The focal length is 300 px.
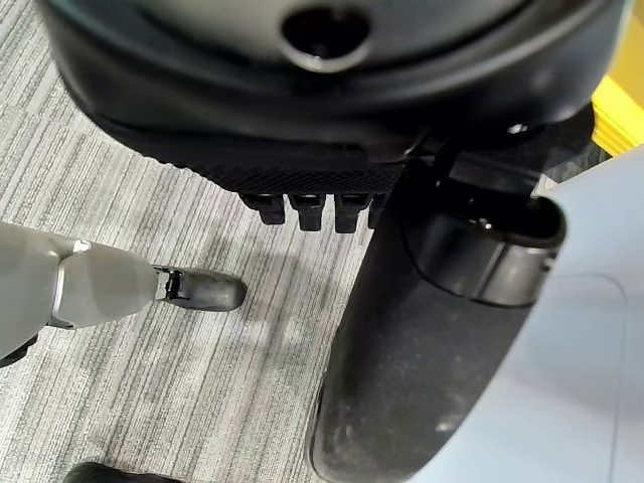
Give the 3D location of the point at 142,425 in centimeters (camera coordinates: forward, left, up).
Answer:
(52.0, 32.7, -28.8)

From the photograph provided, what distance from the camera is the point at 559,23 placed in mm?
41

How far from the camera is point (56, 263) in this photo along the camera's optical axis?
219mm

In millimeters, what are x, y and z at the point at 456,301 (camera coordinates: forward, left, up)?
(59, -23, -9)

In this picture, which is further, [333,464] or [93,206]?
[93,206]

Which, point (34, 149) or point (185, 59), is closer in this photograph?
point (185, 59)

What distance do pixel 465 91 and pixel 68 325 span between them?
31.6 cm

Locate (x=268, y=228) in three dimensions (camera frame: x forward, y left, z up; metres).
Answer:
(0.586, 0.129, 0.051)

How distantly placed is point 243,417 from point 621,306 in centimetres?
55.9

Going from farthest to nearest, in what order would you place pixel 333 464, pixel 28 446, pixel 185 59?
pixel 28 446 > pixel 333 464 > pixel 185 59

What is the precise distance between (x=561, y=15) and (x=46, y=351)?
707 millimetres

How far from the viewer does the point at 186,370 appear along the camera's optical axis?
538 millimetres

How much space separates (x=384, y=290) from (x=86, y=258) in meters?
0.28

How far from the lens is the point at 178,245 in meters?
0.55

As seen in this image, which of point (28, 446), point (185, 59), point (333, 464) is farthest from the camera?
point (28, 446)

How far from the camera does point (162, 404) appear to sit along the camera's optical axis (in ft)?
1.73

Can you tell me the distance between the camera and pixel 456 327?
0.201 feet

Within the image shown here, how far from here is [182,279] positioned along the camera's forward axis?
0.51m

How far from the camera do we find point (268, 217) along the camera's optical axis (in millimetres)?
165

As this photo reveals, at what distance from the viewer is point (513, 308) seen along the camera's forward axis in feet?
0.20

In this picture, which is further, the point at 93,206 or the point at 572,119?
the point at 93,206

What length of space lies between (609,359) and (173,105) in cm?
28.4

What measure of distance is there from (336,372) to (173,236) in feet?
1.83
